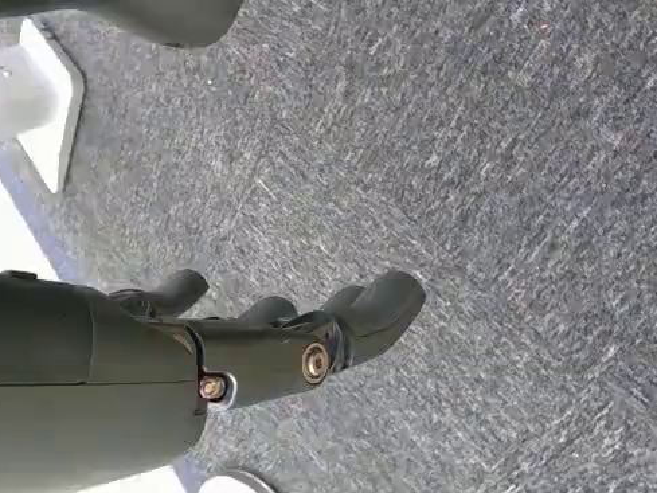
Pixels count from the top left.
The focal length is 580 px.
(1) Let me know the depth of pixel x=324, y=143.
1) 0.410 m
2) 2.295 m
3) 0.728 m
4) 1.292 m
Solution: 3
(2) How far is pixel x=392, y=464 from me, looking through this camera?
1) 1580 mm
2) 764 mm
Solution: 2
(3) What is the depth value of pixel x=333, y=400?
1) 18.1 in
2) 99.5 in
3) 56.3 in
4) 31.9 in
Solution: 4
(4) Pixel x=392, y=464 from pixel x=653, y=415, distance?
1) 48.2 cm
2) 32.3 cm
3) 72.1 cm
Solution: 2
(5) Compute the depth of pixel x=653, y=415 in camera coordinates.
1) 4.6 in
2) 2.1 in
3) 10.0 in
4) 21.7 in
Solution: 4
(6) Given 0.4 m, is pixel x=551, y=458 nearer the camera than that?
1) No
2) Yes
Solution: 1
